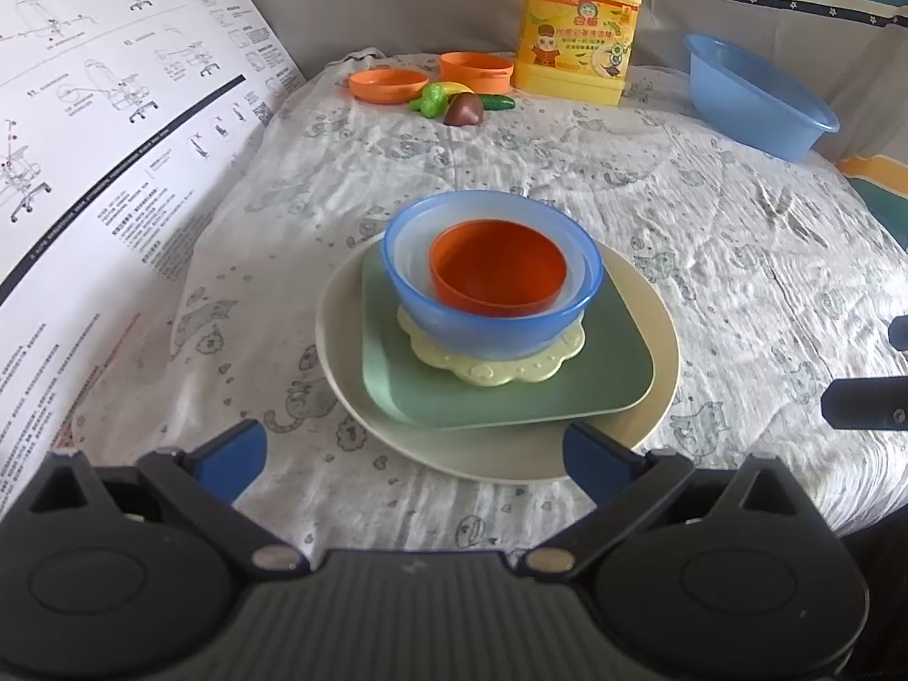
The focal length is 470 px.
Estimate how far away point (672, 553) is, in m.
0.06
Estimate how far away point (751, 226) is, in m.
0.35
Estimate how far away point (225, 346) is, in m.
0.24
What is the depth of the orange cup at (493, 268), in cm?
22.6
